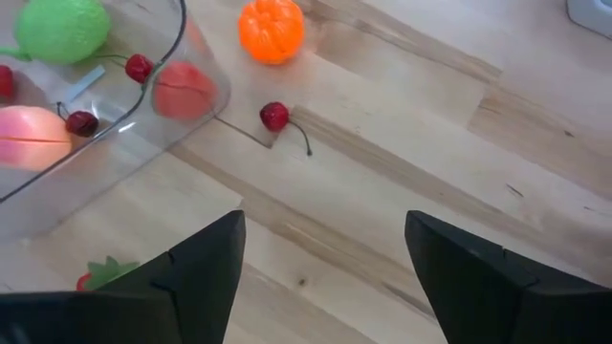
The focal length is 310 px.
**Question:** how far in front of the tool tip is the tupperware at (143, 143), along the approach
**Answer:** Roughly 16.1 cm

**Question:** Shift the hand to face the strawberry at (100, 273): how much over and up or down?
**Answer:** Left: 17.0 cm, down: 10.2 cm

**Question:** What is the depth value of the strawberry at (100, 273)?
**Answer:** Roughly 23.9 cm

